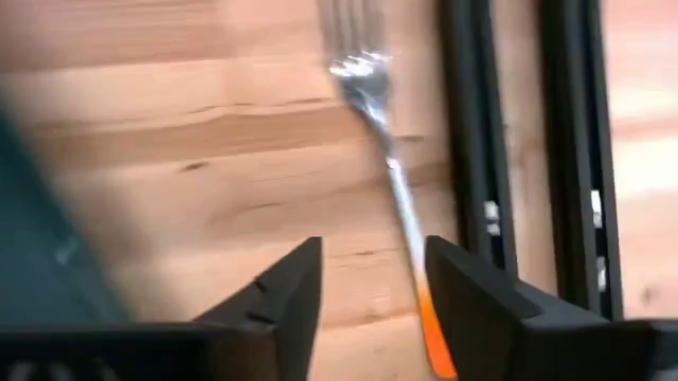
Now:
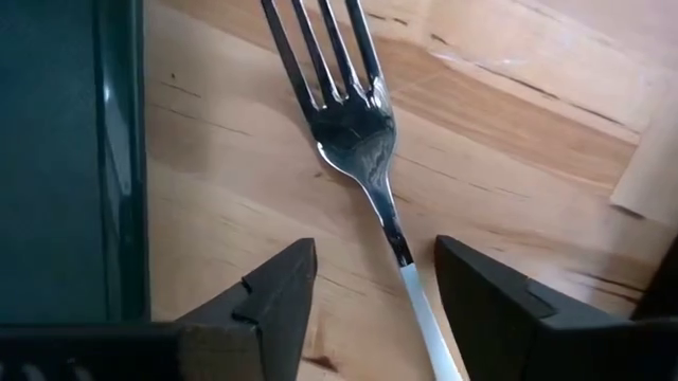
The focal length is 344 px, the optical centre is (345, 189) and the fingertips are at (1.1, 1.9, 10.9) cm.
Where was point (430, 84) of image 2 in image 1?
[250, 131]
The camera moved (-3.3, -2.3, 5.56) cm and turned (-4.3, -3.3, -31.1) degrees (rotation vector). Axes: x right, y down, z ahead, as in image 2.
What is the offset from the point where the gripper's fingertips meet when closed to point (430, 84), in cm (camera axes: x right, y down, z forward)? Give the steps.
In image 1: (250, 131)
Lens distortion: small
With the camera's turn undone = (250, 131) rotated by (4.3, 3.3, 31.1) degrees = (319, 70)
Disparity in x = 319 - 430 = -111 px
Pixels from centre = 319 - 345 = -26 px
Depth = (focal length * move right - pixels from centre * move ahead) / disparity = (344 * (-3.3) - (-26) * 5.56) / (-111) = (-1135.2 - (-144.56)) / (-111) = -990.64 / (-111) = 8.9 cm
Right of the camera = (x - centre x) * depth / focal length = (430 - 345) * 8.9 / 344 = 2.2 cm
Down from the camera = (y - centre y) * depth / focal length = (84 - 189) * 8.9 / 344 = -2.7 cm
From the fingertips = (right, down, depth) - fingertips = (2.2, -2.7, 8.9) - (1.1, 1.9, 10.9) = (1.1, -4.6, -2.0) cm
Between the fingers? no
